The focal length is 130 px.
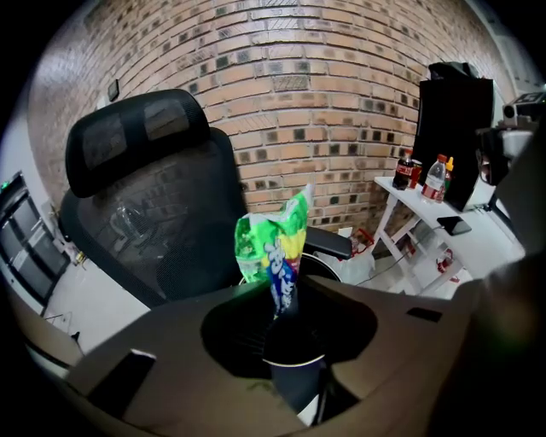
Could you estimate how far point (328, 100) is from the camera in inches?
13.62

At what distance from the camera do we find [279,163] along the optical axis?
1.629 feet

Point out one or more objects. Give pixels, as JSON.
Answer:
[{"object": "round black bin", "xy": [295, 377]}, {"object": "black office chair", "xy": [158, 205]}, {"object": "white stand", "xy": [409, 201]}, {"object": "black fridge", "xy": [455, 119]}, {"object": "crumpled green bottle", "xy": [275, 252]}]

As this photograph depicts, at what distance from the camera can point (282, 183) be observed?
552 mm

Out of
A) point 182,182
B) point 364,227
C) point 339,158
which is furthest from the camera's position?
point 364,227

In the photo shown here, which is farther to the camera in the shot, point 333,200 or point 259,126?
point 333,200

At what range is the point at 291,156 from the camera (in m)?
0.48

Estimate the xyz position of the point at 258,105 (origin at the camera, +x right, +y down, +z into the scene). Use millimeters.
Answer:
(-79, -387, 365)

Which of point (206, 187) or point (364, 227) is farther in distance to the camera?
point (364, 227)

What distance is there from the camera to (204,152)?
328 mm

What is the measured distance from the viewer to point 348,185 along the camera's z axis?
21.84 inches

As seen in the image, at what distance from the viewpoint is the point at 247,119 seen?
0.39 m

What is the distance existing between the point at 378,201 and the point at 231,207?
2.377 ft

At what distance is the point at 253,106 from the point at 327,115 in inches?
10.33

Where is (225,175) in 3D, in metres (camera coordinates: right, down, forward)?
(-0.178, -0.134, 0.390)

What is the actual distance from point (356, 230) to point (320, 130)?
612 mm

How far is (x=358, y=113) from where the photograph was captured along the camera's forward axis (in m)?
0.36

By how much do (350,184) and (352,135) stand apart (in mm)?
221
